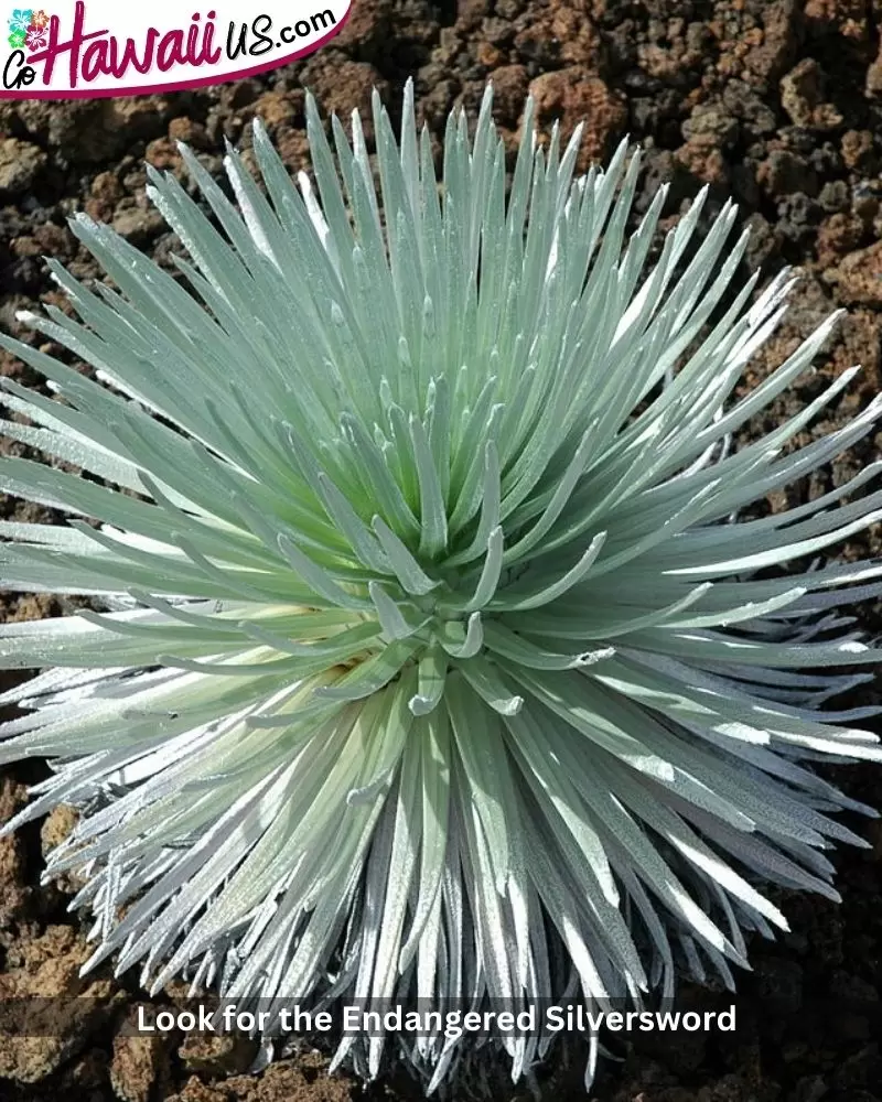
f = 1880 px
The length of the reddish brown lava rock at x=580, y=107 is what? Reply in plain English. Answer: Estimated 5.0 centimetres.
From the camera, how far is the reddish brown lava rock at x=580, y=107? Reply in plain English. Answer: Roughly 94.1 centimetres.
